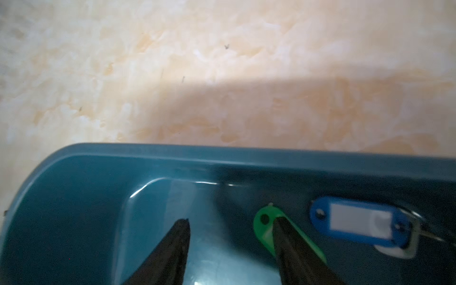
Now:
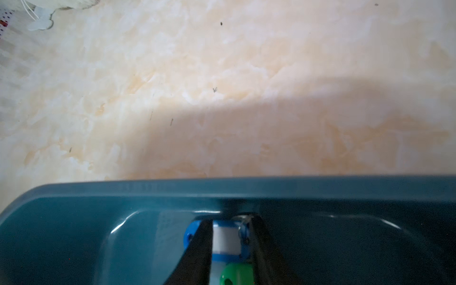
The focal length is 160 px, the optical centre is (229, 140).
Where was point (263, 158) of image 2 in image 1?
[274, 111]
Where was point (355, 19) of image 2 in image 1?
out of view
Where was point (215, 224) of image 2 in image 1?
moved
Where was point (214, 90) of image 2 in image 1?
[226, 47]
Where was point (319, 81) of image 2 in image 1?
[332, 37]
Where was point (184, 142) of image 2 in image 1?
[196, 98]
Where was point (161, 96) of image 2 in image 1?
[171, 54]
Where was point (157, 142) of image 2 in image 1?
[169, 99]
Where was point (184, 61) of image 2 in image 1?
[195, 18]
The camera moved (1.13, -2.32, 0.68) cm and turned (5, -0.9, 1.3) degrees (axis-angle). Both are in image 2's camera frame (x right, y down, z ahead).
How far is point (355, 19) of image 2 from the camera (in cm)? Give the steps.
In image 1: out of view, so can't triangulate
Depth by eye: about 12.1 cm
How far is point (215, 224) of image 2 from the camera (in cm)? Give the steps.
In image 1: it moved, so can't triangulate
Depth by eye: about 10.4 cm
